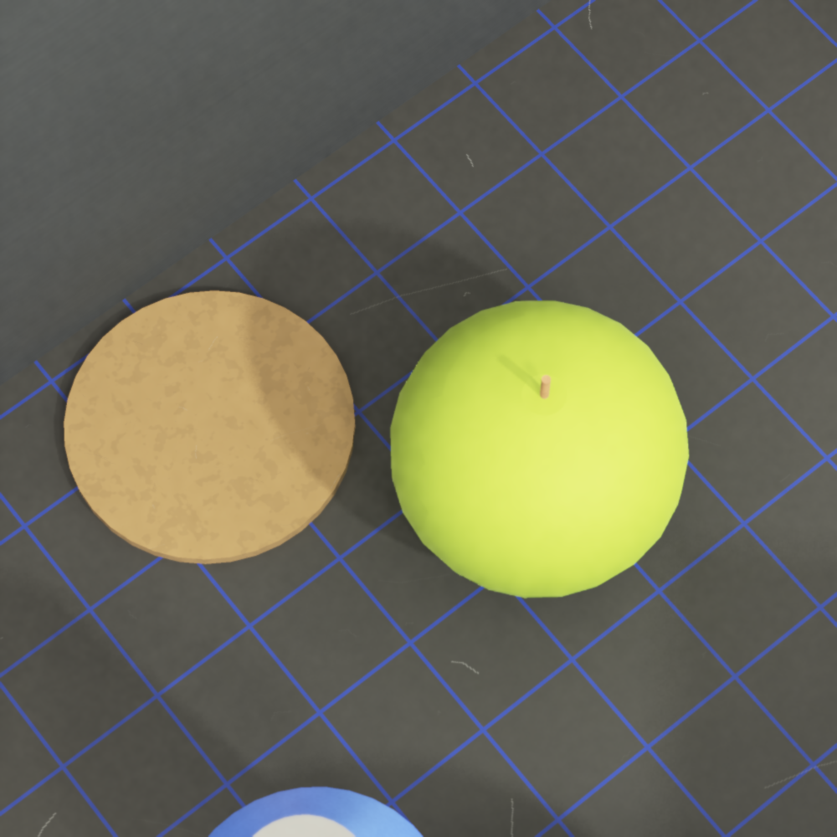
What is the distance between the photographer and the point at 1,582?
2.204 feet

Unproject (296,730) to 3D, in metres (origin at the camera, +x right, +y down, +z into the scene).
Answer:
(-0.034, 0.088, 0.654)

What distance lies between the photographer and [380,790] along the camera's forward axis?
0.65 metres

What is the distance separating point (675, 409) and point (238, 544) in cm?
13.5

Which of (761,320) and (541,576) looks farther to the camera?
(761,320)

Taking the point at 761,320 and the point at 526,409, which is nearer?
the point at 526,409

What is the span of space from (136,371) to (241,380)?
32 mm

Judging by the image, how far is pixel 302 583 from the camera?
67.1cm

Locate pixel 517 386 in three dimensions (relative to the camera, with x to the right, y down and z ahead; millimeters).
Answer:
(26, -9, 612)

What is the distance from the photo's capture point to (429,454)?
0.62 m

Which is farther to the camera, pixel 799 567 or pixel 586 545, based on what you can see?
pixel 799 567

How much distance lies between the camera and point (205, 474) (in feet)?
2.23

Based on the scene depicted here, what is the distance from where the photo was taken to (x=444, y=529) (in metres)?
0.62

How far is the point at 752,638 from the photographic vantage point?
66.4cm

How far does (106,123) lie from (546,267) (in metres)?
0.16

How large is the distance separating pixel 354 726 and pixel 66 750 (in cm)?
8.1

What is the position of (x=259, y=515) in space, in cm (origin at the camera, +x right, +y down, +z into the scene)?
(-4.7, 2.8, 67.5)

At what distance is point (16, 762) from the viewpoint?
0.65 metres

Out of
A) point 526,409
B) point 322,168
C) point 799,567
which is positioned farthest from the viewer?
point 322,168

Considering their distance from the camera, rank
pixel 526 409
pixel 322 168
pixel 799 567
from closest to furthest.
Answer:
1. pixel 526 409
2. pixel 799 567
3. pixel 322 168

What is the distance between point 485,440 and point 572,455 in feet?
0.08

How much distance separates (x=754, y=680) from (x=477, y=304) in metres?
0.14

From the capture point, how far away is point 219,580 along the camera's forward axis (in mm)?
672
